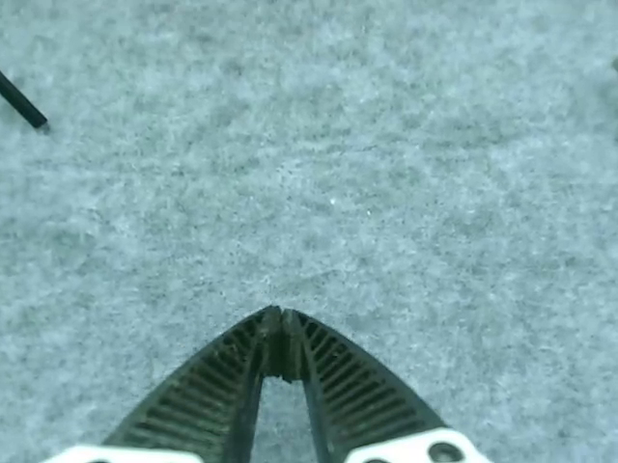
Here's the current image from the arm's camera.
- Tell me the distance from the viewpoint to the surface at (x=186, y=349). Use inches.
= 5.4
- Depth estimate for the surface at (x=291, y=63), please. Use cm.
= 15.1
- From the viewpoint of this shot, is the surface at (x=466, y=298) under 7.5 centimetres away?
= no
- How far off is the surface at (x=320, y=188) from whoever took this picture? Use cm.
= 14.4
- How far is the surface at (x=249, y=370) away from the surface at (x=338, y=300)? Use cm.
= 4.7
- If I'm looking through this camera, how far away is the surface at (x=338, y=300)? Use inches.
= 5.5
